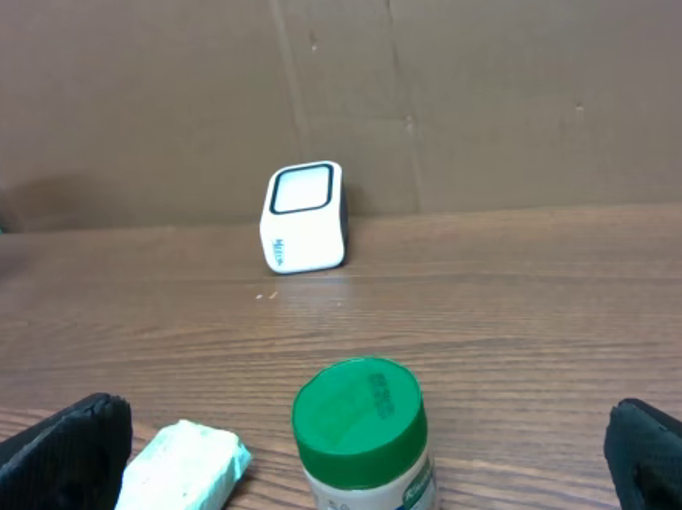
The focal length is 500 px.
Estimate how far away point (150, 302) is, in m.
0.560
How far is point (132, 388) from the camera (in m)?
0.422
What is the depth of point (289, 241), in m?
0.543
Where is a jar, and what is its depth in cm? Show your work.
Location: (359, 410)
Edge pixels: (301, 452), (428, 434)
Size in pixels = √((428 − 301)² + (452 − 434)²) = 128 px
Actual size ≈ 6.0 cm
Depth = focal length × actual size ÷ size in pixels = 500 × 6.0 ÷ 128 = 23.4 cm
